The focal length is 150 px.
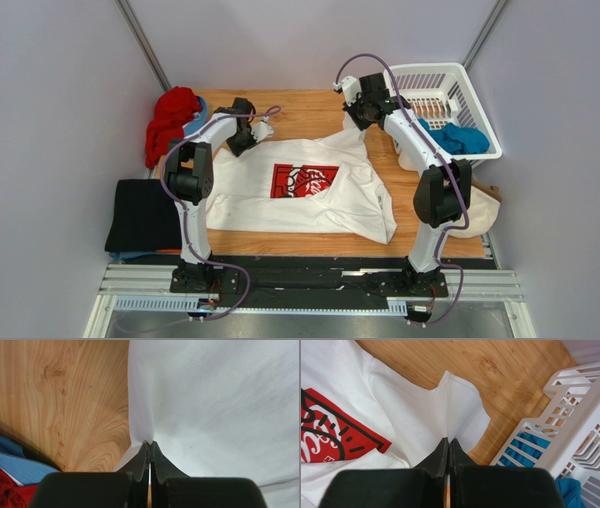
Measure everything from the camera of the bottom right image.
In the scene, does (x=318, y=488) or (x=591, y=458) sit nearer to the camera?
(x=318, y=488)

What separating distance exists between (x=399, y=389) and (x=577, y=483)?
0.441 m

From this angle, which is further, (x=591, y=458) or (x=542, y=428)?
(x=591, y=458)

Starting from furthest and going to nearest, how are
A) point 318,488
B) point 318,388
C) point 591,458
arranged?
point 591,458
point 318,488
point 318,388

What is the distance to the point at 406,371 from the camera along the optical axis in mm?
266

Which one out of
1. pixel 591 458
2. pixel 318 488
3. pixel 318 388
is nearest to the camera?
pixel 318 388

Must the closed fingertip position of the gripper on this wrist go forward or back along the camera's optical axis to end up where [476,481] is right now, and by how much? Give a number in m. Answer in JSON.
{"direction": "back", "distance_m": 0.118}

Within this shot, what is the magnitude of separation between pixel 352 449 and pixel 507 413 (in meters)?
0.314

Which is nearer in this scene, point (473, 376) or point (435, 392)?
point (435, 392)

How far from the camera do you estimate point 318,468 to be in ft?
0.852

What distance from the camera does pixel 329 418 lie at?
25.0 centimetres

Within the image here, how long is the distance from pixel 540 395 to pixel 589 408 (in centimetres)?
15.0

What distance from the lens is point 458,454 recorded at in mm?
99

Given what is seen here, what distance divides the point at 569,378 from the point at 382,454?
14.08 inches

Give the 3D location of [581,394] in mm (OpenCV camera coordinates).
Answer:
(202, -44, 226)

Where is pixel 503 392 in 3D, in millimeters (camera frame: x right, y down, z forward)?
(117, -65, 317)

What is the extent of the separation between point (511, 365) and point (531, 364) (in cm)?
4.9

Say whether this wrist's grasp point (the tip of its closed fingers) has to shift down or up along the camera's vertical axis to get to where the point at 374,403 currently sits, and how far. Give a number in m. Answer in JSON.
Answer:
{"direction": "up", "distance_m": 0.052}

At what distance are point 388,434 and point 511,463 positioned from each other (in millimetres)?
237

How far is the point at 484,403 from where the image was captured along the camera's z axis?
12.25 inches

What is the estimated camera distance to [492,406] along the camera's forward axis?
1.041ft

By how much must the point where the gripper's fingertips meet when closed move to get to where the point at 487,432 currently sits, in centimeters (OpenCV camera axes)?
(8.5, 0.2, 17.7)

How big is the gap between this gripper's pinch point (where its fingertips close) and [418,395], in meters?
0.142

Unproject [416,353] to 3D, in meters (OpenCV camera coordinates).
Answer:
(-0.057, -0.123, 0.264)

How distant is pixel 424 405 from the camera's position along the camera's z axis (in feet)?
0.860

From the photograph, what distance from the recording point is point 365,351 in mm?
240

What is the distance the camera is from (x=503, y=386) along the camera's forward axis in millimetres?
314
